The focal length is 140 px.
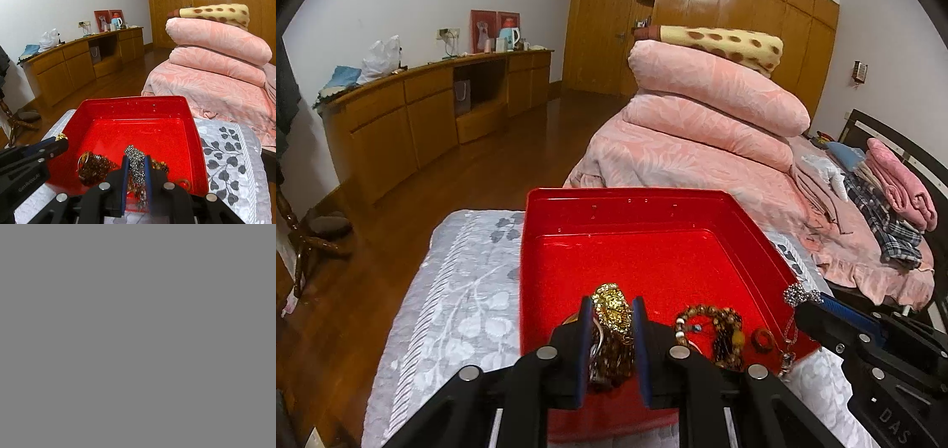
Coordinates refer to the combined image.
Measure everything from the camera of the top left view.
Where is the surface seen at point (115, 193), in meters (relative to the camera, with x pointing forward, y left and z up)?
(0.071, 0.013, -0.048)

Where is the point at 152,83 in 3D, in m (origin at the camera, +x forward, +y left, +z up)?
(0.718, -0.074, 0.149)

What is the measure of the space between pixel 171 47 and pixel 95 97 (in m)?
2.867

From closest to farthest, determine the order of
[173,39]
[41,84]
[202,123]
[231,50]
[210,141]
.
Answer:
[210,141] < [202,123] < [231,50] < [173,39] < [41,84]

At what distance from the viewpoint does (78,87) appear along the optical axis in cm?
161.7

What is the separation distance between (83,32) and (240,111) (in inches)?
90.16

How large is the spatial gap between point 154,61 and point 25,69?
203.7cm

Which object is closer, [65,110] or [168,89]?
[168,89]

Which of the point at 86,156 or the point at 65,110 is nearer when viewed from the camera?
the point at 86,156

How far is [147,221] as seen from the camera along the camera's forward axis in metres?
0.159

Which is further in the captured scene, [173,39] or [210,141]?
[173,39]

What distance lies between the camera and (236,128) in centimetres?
28.9

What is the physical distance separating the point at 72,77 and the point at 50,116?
530 mm

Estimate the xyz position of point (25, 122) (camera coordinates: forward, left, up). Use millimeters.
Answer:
(1177, 1258, -76)

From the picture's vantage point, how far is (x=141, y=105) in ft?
1.079

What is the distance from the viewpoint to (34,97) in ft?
4.948

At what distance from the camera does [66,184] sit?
8.50 inches

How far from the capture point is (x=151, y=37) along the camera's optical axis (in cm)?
352.8

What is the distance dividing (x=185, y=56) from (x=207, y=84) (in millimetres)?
237

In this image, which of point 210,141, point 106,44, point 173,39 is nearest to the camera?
point 210,141

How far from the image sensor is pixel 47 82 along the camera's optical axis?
1.235 m

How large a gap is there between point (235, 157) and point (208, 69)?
2.049 ft

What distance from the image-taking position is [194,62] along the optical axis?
28.55 inches
